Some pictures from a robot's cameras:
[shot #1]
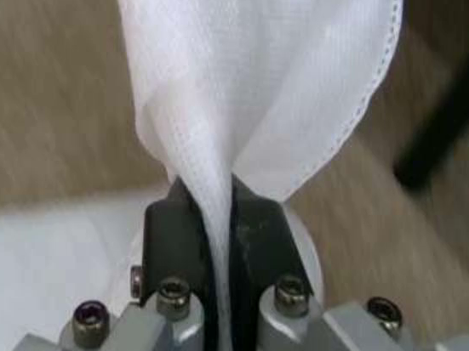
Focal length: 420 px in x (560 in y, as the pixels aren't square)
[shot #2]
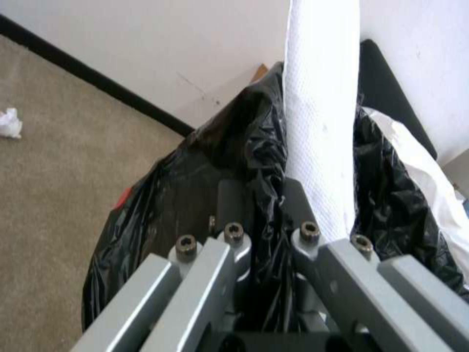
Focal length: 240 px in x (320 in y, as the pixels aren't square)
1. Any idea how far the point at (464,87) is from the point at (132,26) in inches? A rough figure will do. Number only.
77
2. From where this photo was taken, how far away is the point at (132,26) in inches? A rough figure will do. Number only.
35
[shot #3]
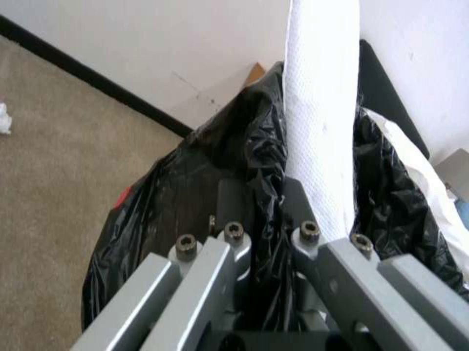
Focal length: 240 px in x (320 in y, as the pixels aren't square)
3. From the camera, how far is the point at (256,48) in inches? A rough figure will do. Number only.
42
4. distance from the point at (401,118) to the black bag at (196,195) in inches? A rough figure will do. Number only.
70
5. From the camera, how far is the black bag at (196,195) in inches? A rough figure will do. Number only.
5
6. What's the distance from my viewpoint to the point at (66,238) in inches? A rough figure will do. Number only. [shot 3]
20
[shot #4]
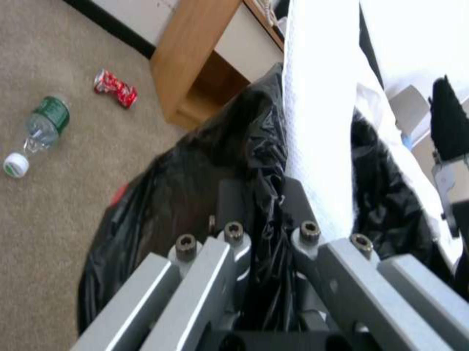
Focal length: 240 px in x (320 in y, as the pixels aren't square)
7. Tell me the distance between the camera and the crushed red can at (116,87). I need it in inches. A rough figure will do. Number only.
28
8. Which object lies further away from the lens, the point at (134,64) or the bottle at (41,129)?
point at (134,64)
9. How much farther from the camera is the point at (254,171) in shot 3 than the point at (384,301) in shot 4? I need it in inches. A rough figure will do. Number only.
2
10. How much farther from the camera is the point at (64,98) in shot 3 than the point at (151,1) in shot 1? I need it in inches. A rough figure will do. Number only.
25
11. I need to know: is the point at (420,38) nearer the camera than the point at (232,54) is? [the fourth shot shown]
Nope.
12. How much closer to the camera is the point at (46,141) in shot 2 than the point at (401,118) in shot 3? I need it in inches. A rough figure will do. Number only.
35
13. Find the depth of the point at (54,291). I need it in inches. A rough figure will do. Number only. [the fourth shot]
16
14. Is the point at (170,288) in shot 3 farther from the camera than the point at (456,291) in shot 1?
Nope.
